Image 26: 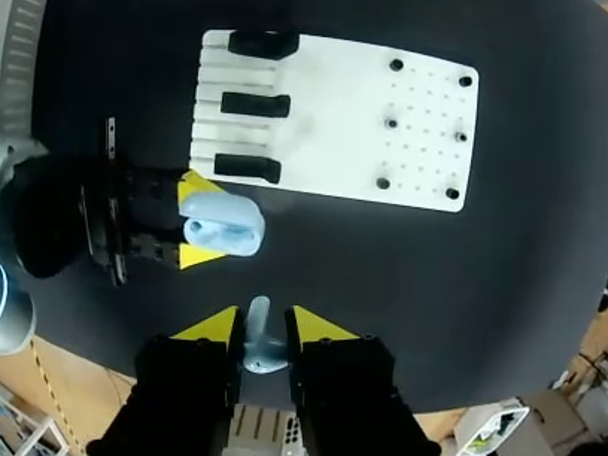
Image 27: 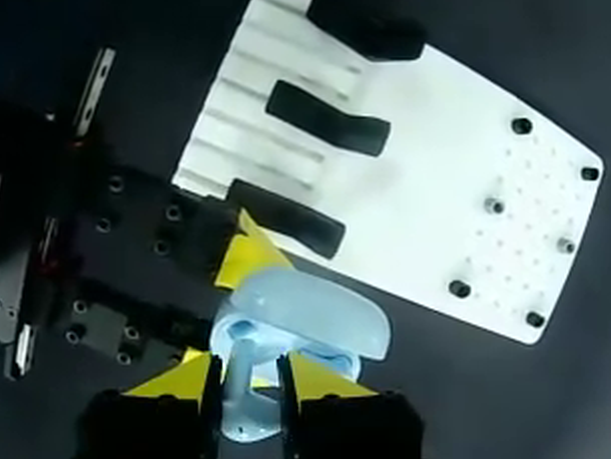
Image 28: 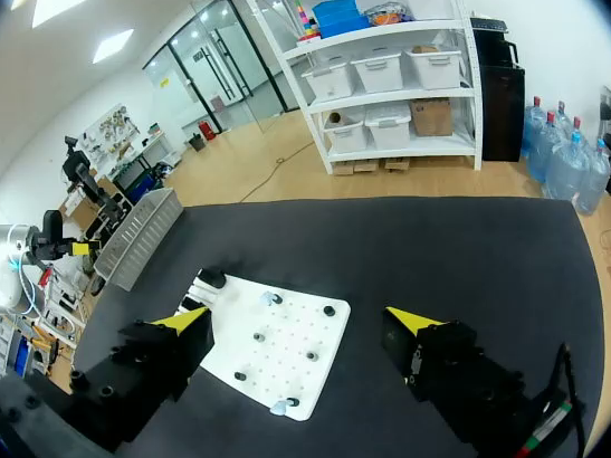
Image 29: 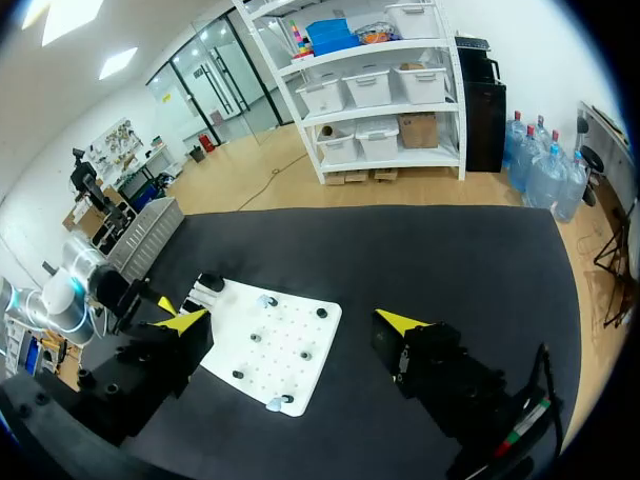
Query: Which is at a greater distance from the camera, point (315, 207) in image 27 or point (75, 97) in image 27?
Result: point (315, 207) in image 27
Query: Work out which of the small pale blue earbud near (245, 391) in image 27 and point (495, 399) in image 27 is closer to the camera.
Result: the small pale blue earbud near (245, 391) in image 27
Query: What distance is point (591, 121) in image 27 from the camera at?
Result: about 28.2 cm
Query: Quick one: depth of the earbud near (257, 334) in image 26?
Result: about 10.3 cm
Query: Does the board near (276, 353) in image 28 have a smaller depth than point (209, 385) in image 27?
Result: no
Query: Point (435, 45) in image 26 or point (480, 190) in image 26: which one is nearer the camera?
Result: point (435, 45) in image 26
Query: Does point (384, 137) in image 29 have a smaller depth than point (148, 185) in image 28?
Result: yes
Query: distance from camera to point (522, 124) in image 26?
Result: about 29.3 cm
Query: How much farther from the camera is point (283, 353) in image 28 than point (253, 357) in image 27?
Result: 14.2 cm
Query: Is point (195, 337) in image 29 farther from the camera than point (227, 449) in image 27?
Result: no
